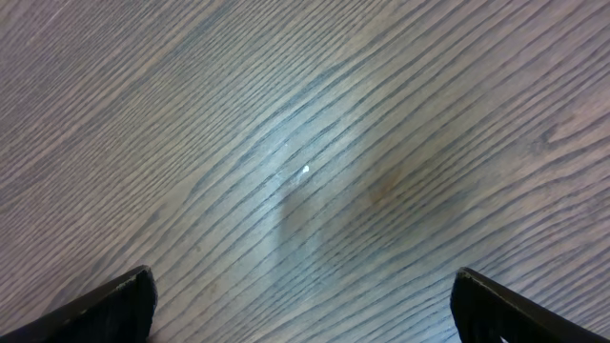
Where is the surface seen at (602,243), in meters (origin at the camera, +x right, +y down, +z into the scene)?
(0.186, 0.045, 0.189)

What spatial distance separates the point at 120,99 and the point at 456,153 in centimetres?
24.5

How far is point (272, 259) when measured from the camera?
22.2cm

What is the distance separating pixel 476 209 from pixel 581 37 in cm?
12.1

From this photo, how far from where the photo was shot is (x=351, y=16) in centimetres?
20.6

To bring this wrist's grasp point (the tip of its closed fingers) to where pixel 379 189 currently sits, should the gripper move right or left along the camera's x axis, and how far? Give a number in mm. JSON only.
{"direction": "right", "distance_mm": 52}

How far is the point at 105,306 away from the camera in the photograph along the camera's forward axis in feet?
0.236

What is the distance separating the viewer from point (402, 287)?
0.686 feet

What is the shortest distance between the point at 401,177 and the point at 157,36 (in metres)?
0.203

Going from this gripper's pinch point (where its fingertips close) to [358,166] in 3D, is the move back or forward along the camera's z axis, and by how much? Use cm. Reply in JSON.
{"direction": "forward", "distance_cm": 11.5}

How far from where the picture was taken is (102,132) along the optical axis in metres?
0.238

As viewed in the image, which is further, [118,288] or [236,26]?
[236,26]

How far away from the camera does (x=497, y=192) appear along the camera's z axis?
19.7 centimetres

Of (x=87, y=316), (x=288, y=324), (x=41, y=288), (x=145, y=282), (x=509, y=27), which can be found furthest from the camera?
(x=41, y=288)

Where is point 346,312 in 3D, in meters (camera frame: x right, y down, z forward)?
(0.031, 0.099, 0.216)

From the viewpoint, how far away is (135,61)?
0.231 metres

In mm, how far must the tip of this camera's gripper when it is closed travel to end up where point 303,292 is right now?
135

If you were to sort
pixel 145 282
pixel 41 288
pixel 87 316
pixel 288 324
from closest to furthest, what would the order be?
pixel 87 316
pixel 145 282
pixel 288 324
pixel 41 288

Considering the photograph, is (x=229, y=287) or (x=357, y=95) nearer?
(x=357, y=95)

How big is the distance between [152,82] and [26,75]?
0.111m

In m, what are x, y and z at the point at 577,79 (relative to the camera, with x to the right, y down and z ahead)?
(0.168, -0.055, 0.188)

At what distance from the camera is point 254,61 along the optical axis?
8.56 inches

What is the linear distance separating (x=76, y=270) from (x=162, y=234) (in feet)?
0.273

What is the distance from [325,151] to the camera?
21.3 centimetres

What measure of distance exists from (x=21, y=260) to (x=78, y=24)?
0.198 metres

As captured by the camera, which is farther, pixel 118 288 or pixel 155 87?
pixel 155 87

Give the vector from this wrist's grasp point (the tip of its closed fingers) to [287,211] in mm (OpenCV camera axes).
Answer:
(-10, -5, 124)
